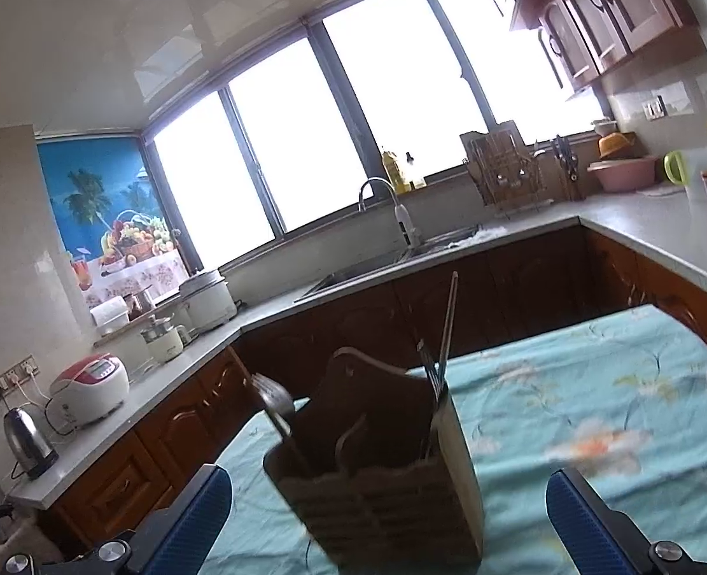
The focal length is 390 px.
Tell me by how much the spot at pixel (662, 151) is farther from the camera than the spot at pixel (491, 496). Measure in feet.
3 feet.
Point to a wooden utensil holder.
(389, 510)
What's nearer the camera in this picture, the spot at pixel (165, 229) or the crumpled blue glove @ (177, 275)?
I'd need a view that shows the crumpled blue glove, and this one doesn't.
